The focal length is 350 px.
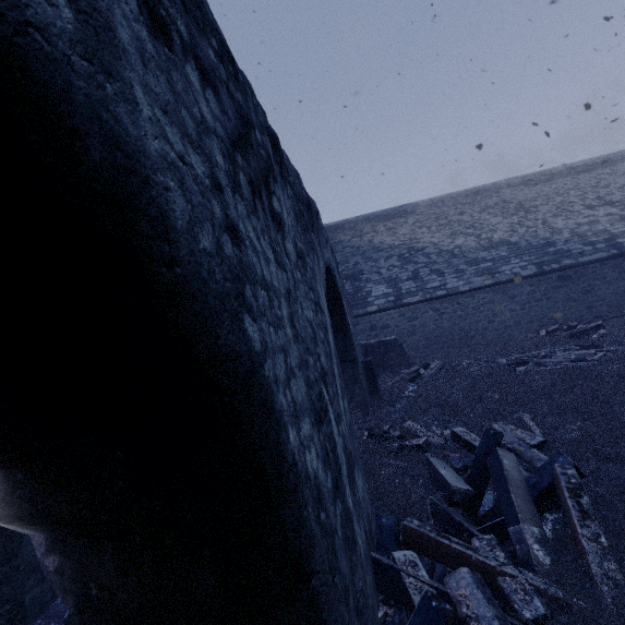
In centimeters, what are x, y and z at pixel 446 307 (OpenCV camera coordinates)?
(586, -25, 1546)

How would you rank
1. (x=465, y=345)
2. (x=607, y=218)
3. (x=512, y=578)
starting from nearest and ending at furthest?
(x=512, y=578) < (x=465, y=345) < (x=607, y=218)

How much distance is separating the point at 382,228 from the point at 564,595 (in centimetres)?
1953

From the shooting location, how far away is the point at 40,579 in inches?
163

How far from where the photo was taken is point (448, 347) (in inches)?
605

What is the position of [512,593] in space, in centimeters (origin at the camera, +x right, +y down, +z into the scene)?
(141, 199, 252)

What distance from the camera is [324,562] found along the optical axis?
3.95 feet

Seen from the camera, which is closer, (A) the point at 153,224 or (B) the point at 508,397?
(A) the point at 153,224

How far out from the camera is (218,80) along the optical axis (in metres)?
1.50

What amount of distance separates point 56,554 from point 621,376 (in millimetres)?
8888

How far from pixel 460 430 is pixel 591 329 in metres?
10.5

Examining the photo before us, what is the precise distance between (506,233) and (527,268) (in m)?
2.98

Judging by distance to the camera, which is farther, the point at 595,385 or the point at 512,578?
the point at 595,385

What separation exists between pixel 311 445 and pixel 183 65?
146cm

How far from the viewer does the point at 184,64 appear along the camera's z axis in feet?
3.54

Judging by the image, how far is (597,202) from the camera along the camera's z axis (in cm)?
1809

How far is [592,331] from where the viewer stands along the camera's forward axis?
12.4 m

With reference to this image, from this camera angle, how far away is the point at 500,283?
15190 mm

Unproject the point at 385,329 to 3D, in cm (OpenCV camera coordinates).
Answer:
(322, 77, 1559)

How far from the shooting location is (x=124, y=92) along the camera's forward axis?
0.66 metres

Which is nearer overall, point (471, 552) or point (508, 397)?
point (471, 552)

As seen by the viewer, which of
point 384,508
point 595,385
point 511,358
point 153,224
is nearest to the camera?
point 153,224

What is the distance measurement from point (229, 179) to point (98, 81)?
2.41 feet
